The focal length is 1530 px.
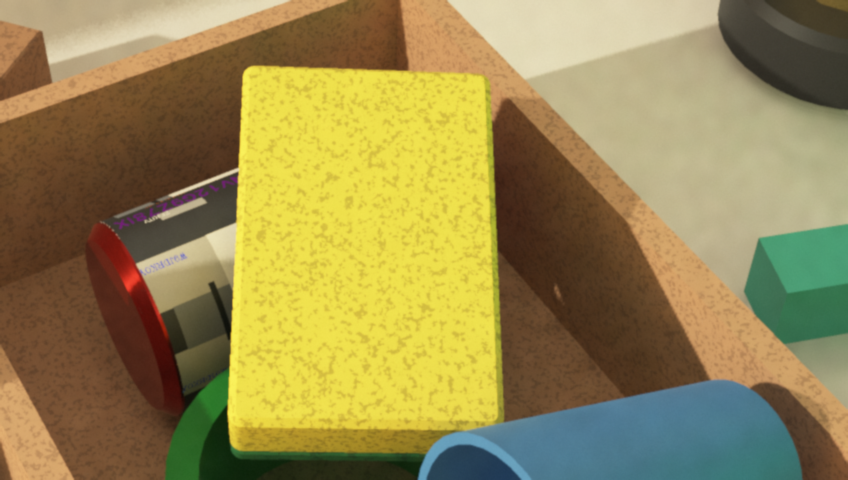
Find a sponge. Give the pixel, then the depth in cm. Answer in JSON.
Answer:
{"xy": [363, 265], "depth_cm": 42.6}

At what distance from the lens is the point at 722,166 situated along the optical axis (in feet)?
1.94

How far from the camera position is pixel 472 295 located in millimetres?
424

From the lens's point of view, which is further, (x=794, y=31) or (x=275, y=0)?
(x=275, y=0)

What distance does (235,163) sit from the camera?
55.9cm

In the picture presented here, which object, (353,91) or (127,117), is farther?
(127,117)

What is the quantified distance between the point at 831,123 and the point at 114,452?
310 mm

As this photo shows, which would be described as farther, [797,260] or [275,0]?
[275,0]

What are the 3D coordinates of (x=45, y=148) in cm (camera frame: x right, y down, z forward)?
(-12.5, -3.0, 50.4)

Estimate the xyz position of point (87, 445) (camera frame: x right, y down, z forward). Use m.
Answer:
(-0.108, 0.066, 0.491)

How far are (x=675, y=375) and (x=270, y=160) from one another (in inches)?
5.63

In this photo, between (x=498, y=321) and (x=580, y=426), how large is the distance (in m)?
0.05

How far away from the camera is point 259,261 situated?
0.42 meters

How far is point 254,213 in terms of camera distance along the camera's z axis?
43.0 cm

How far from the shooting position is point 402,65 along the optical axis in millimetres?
566

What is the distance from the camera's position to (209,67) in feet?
1.71

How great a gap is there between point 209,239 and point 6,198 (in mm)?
87

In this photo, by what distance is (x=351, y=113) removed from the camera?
0.45m
